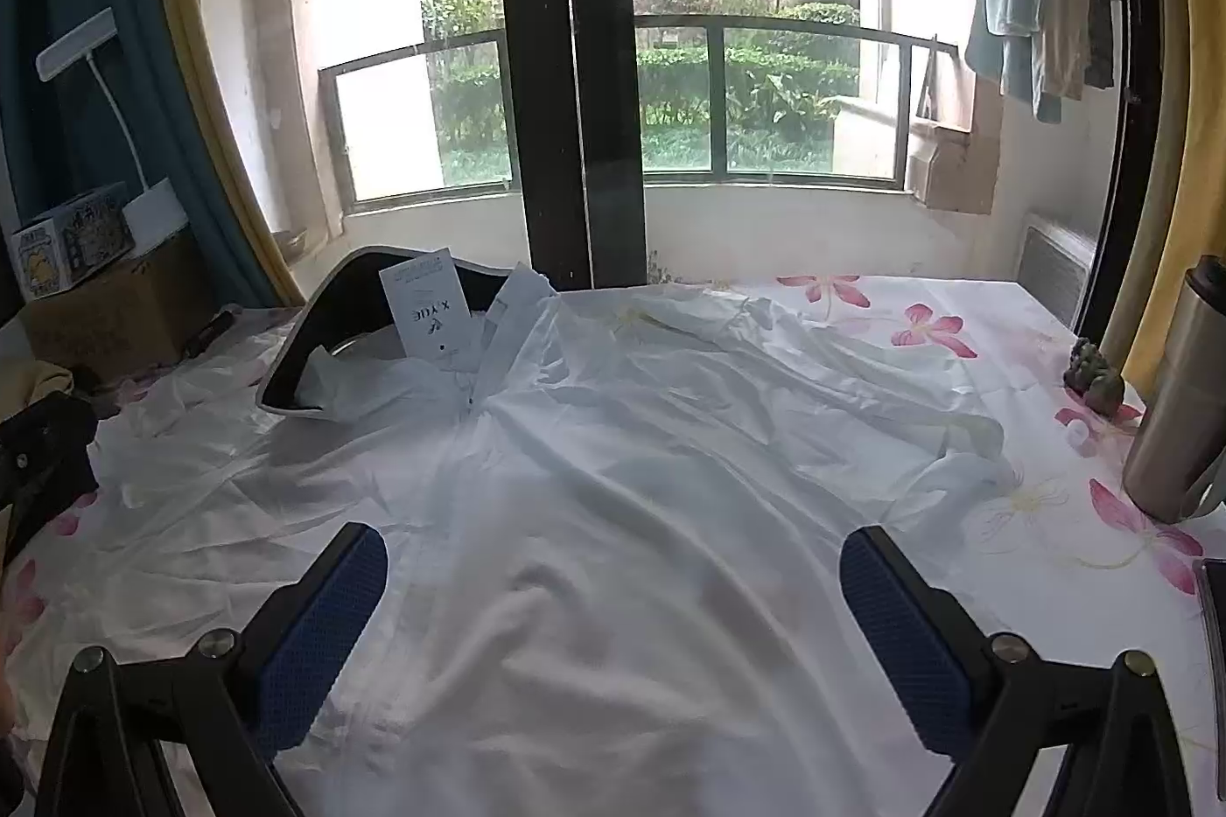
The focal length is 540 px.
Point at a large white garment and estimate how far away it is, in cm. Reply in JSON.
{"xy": [611, 700], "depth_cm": 20.1}
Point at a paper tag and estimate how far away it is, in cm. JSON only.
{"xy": [426, 301], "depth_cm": 42.5}
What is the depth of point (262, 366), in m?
0.47
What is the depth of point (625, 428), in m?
0.35
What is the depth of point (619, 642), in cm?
22.6
